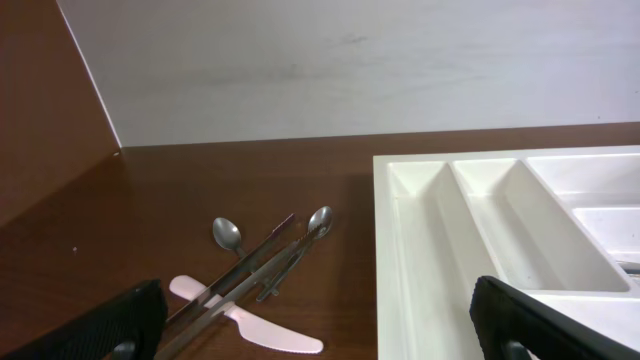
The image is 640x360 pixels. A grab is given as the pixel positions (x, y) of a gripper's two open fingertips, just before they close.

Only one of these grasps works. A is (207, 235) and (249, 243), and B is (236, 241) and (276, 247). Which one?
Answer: A

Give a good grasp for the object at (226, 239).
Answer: [[201, 253], [251, 225]]

